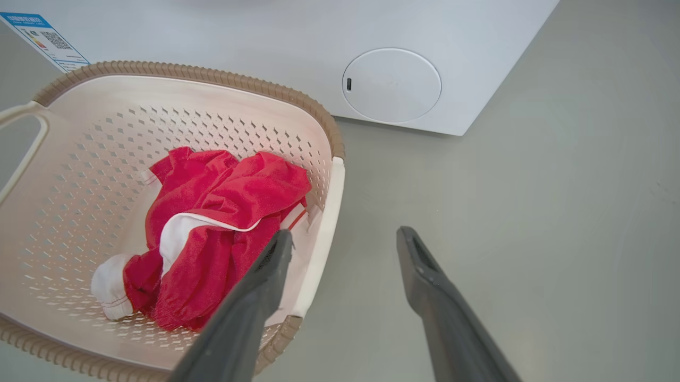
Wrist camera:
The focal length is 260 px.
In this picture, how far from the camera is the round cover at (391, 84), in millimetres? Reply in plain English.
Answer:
The depth is 280mm.
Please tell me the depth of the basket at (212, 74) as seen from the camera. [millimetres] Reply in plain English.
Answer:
That's 226mm.
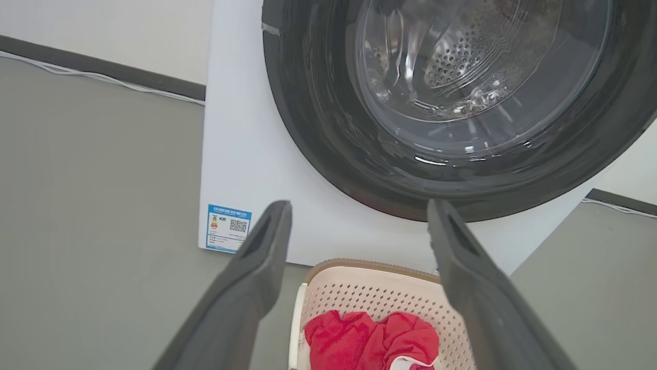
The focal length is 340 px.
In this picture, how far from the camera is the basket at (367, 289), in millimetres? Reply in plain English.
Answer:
The depth is 548mm.
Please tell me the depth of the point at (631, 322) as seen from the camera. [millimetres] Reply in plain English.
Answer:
That's 744mm.
